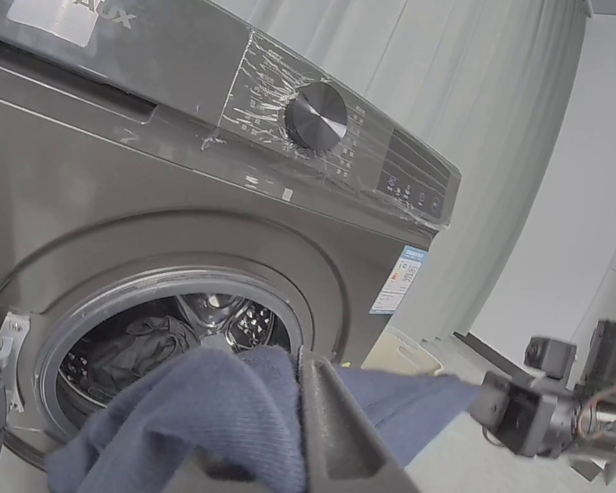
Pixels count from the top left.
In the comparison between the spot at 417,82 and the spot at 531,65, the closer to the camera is the spot at 417,82.
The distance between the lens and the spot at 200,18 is nineteen centimetres.
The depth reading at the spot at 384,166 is thirty-four centimetres.
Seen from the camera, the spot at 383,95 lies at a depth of ninety-eight centimetres.
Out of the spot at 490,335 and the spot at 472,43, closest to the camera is the spot at 472,43.
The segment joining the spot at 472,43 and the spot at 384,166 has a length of one hundred twenty-three centimetres.
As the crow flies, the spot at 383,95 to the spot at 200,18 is ninety-two centimetres.
